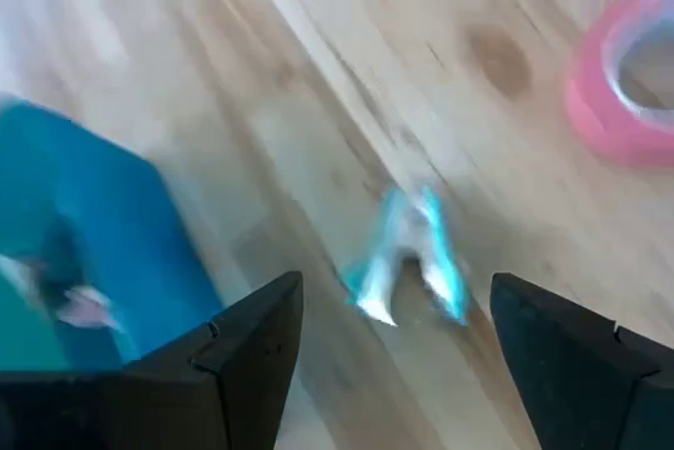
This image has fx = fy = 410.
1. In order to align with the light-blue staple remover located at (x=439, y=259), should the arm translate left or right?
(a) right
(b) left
a
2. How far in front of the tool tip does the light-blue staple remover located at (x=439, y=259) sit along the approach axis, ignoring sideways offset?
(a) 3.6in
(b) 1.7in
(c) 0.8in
b
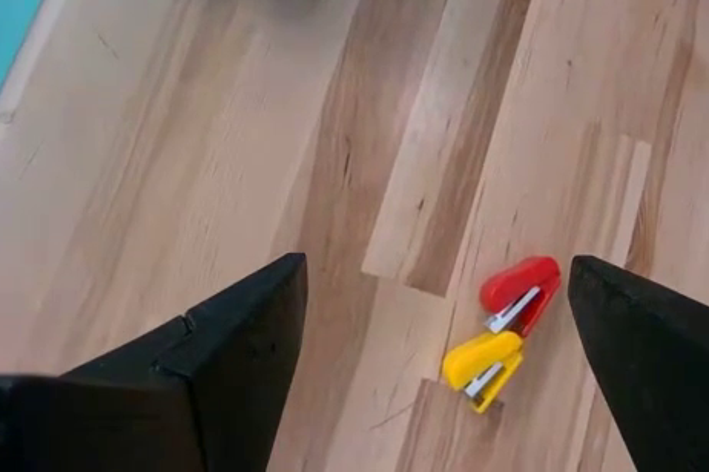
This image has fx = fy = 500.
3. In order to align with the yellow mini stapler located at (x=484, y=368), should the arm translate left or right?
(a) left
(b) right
b
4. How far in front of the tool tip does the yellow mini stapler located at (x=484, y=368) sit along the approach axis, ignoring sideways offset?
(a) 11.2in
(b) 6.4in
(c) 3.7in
c
